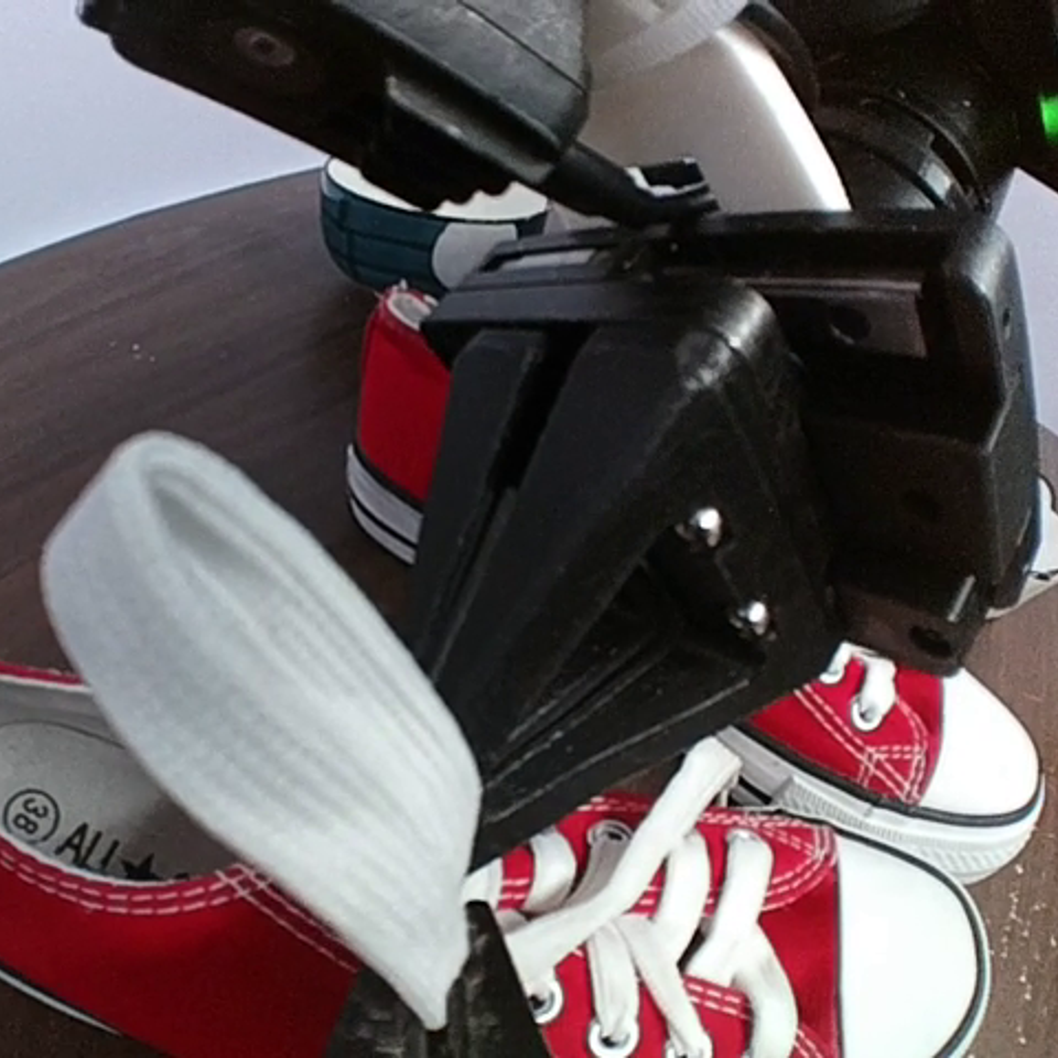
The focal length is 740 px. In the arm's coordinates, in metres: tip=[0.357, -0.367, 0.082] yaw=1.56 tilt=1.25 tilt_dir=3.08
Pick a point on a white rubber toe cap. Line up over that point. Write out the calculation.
White rubber toe cap: at (911, 931)
Where the gripper would land: (437, 935)
Error right in the picture: about 0.106 m
Error up in the picture: about 0.002 m
Picture right, in the arm's axes = (cos(yaw), sin(yaw)) = (cos(1.56), sin(1.56)) = (0.011, 1.000)
Picture up, in the arm's axes = (-sin(yaw), cos(yaw)) = (-1.000, 0.011)
Move = error right * picture right + error up * picture up = 0.106 * (0.011, 1.000) + 0.002 * (-1.000, 0.011) = (-0.001, 0.106) m
Target = tip + move = (0.357, -0.367) + (-0.001, 0.106) = (0.356, -0.261) m
Length of the move = sqrt((-0.001)^2 + 0.106^2) = 0.106 m
Lined up before the move (within 0.02 m)? 0.106 >= 0.02, so no
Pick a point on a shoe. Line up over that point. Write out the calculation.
Shoe: at (911, 759)
Where the gripper would land: (437, 935)
Error right in the picture: about 0.125 m
Error up in the picture: about 0.046 m
Picture right, in the arm's axes = (cos(yaw), sin(yaw)) = (cos(1.56), sin(1.56)) = (0.011, 1.000)
Picture up, in the arm's axes = (-sin(yaw), cos(yaw)) = (-1.000, 0.011)
Move = error right * picture right + error up * picture up = 0.125 * (0.011, 1.000) + 0.046 * (-1.000, 0.011) = (-0.045, 0.126) m
Target = tip + move = (0.357, -0.367) + (-0.045, 0.126) = (0.312, -0.241) m
Length of the move = sqrt((-0.045)^2 + 0.126^2) = 0.134 m
Lined up before the move (within 0.02 m)? 0.134 >= 0.02, so no
